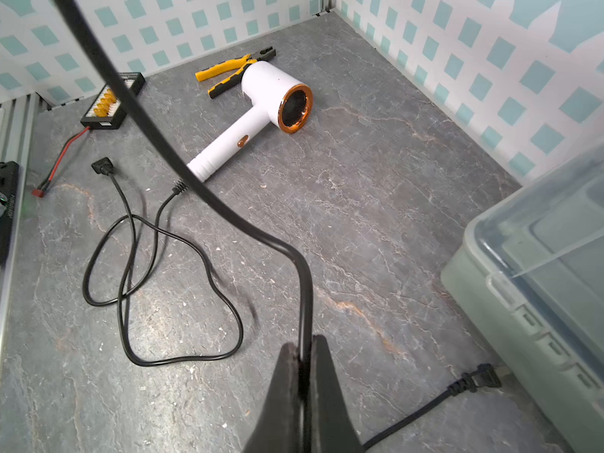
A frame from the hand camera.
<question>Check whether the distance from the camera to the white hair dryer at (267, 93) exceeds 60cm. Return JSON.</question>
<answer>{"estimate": false}</answer>
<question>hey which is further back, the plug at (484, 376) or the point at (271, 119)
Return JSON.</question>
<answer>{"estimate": "point at (271, 119)"}</answer>
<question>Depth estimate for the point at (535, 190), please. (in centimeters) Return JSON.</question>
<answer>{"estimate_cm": 17.7}</answer>
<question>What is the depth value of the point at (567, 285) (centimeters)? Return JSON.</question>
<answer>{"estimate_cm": 16.9}</answer>
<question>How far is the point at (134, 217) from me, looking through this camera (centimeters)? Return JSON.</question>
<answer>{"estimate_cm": 36.5}</answer>
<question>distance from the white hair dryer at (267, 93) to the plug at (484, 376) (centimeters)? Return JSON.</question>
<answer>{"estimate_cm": 43.3}</answer>
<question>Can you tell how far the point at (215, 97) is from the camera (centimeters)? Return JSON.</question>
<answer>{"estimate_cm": 49.5}</answer>
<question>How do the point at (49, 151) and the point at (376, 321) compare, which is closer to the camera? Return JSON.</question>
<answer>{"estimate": "point at (376, 321)"}</answer>
